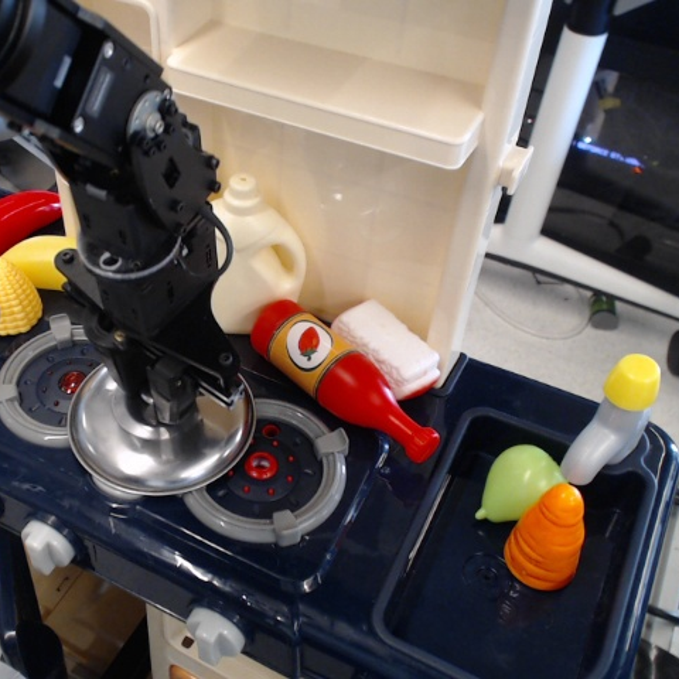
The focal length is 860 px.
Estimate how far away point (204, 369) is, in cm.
36.9
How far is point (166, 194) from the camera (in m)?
0.29
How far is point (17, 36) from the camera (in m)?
0.20
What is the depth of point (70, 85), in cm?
24.2
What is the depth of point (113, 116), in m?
0.25
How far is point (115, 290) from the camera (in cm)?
34.5
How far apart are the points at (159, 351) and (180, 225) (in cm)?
7.8
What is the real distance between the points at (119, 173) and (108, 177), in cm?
0.4
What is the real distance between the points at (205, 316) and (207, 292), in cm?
1.3
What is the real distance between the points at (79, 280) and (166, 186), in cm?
9.9
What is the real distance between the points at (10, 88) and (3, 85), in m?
0.003
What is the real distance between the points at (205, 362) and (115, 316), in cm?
4.6
